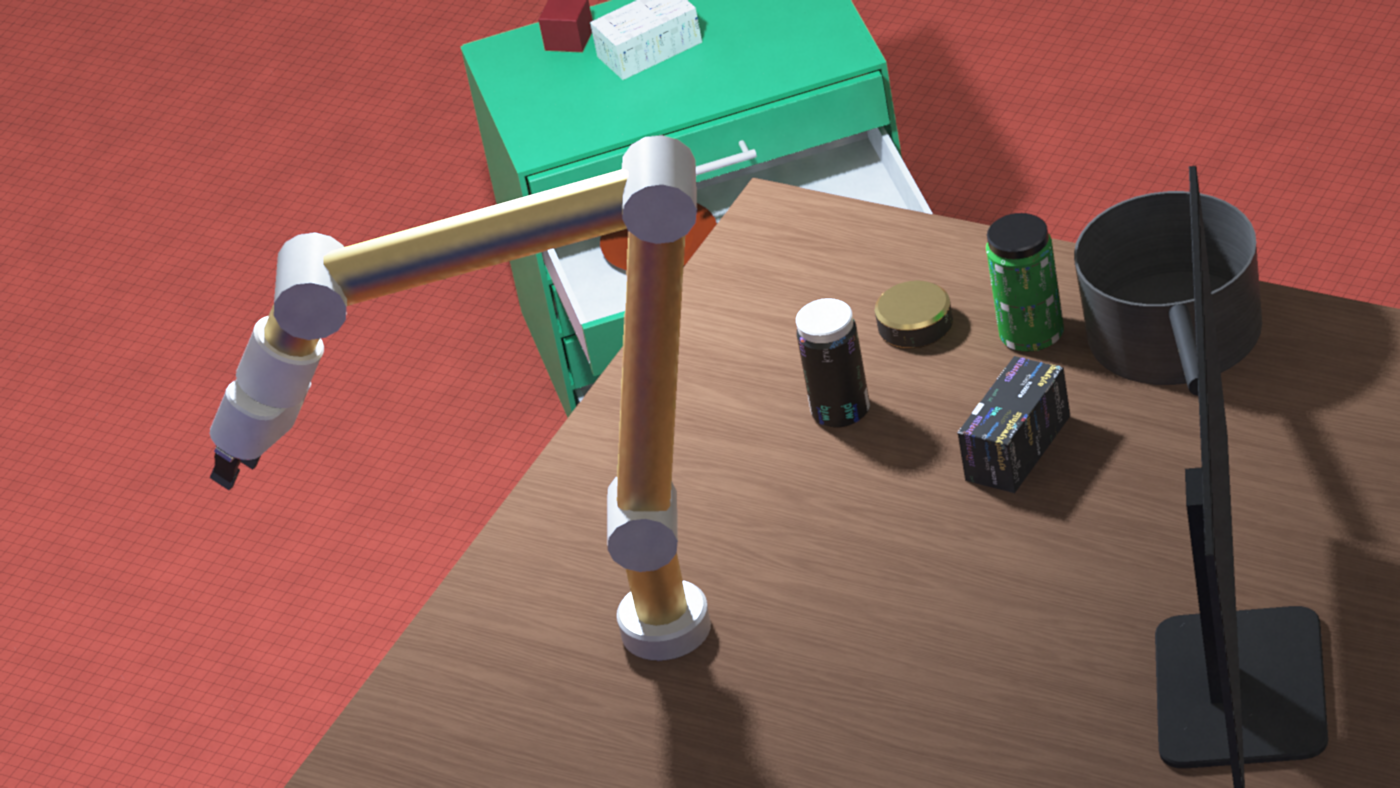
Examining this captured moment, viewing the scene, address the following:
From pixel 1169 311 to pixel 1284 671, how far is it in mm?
492

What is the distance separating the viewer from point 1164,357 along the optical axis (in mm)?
5456

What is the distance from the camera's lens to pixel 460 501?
685.1 centimetres

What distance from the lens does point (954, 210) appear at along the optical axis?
7.173 meters

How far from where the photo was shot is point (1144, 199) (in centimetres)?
555.9

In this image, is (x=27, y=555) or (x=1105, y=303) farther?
(x=27, y=555)

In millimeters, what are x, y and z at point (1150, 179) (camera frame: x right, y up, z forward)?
(644, 306, 7157)

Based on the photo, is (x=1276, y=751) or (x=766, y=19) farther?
(x=766, y=19)

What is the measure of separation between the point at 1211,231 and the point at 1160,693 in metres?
0.681

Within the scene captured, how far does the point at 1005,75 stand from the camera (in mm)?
7400

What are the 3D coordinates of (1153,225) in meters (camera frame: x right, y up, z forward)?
(0.505, 0.188, 5.582)

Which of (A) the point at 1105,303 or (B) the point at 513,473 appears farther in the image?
(B) the point at 513,473

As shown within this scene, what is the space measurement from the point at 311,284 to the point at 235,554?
6.343 feet

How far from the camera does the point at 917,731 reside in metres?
5.128

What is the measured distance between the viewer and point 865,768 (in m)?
5.099

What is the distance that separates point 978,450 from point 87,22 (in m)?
2.883

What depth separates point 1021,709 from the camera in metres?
5.129

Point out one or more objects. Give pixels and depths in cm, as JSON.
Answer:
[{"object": "monitor", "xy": [1248, 640], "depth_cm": 514.1}, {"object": "jar", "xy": [1024, 282], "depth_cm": 549.1}]
